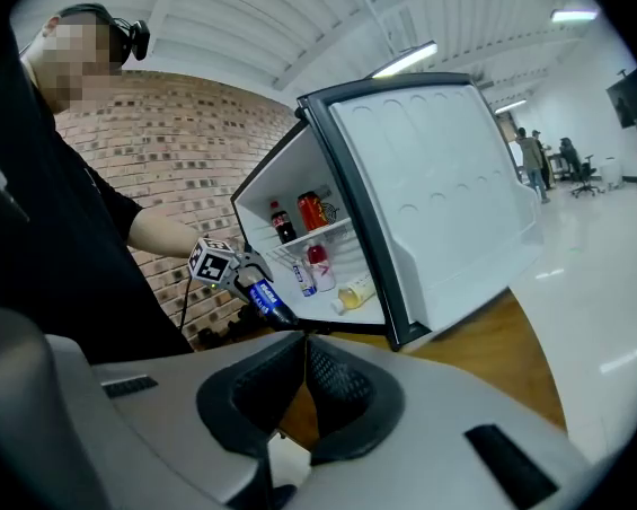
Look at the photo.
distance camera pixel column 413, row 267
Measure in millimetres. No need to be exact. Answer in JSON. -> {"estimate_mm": 206}
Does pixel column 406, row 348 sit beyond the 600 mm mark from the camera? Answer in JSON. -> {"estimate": false}
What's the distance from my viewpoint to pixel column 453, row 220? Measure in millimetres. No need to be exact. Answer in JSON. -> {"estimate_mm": 231}
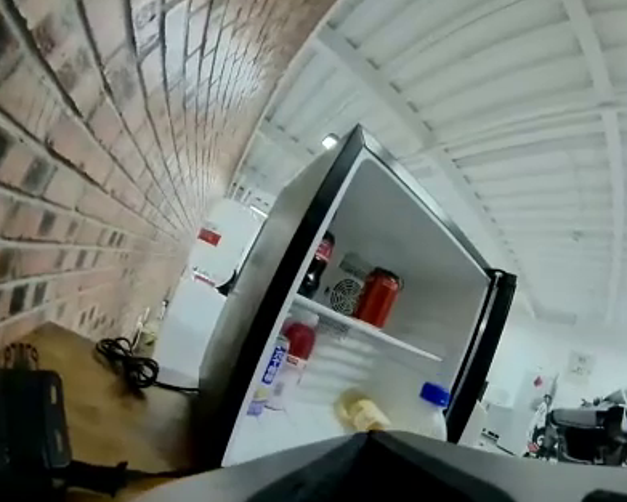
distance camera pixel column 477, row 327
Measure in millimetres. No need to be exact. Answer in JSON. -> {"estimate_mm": 420}
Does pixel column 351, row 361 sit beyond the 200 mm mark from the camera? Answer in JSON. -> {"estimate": true}
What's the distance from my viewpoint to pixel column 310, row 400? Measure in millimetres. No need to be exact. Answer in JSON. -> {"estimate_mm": 460}
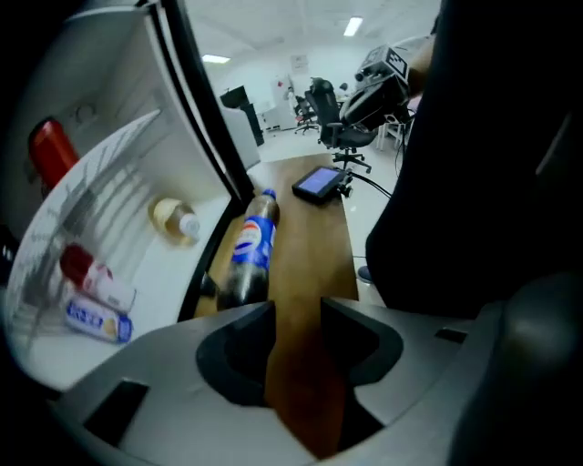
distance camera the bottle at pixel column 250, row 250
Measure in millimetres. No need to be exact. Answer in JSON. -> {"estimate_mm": 169}
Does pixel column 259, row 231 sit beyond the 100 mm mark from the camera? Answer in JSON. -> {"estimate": true}
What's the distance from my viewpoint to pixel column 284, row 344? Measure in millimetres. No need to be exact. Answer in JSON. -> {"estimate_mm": 152}
